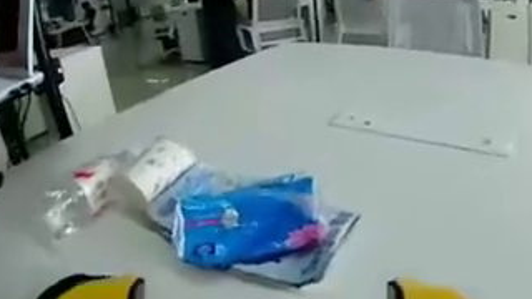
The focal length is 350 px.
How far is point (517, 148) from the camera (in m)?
0.415
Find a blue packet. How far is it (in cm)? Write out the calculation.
Pixel: (250, 225)
Opposite edges: (174, 240), (318, 209)
Size in pixels = √((318 - 174)² + (240 - 209)²) = 147 px
Real size ≈ 14.0 cm
Distance from the camera = focal length · real size / size in pixels = 350 · 14.0 / 147 = 33.3 cm
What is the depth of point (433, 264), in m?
0.271
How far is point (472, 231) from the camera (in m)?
0.297
